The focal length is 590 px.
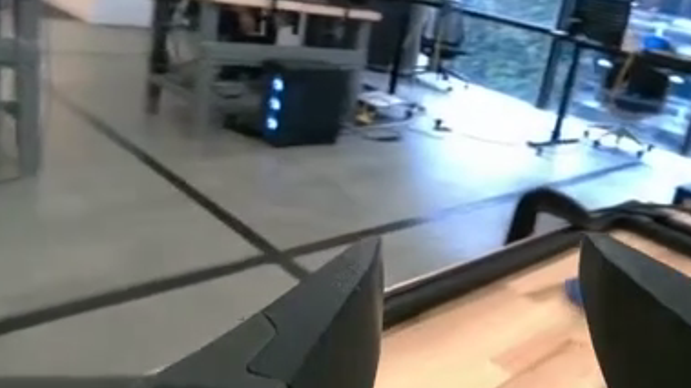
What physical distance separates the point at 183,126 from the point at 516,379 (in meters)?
3.384

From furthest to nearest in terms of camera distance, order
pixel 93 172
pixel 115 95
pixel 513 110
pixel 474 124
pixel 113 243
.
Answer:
pixel 513 110
pixel 474 124
pixel 115 95
pixel 93 172
pixel 113 243

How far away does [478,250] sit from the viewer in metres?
2.584

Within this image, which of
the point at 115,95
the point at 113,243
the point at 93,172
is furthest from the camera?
the point at 115,95

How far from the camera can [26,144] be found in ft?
8.352

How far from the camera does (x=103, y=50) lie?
4.798 metres

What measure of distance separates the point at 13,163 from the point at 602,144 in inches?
161.70

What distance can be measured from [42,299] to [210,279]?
475mm

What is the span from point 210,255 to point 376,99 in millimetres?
2614

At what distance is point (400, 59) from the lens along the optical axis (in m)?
4.671

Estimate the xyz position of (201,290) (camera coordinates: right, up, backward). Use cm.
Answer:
(-44.9, -30.4, -197.9)

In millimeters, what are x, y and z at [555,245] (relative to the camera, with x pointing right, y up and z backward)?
(238, -58, -650)

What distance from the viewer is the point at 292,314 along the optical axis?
7.6 centimetres

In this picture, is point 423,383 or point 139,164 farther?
point 139,164

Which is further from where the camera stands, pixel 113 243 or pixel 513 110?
pixel 513 110

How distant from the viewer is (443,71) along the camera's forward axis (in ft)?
18.284

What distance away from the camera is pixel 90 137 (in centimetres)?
318.9

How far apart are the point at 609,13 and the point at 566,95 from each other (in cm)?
98.2

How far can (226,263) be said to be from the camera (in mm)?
2170

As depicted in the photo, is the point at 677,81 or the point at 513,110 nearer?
the point at 677,81

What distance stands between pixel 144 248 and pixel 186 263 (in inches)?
6.84

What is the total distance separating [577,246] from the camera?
2.225ft

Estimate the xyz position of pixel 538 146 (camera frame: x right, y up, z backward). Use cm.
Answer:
(150.8, 36.8, -444.6)
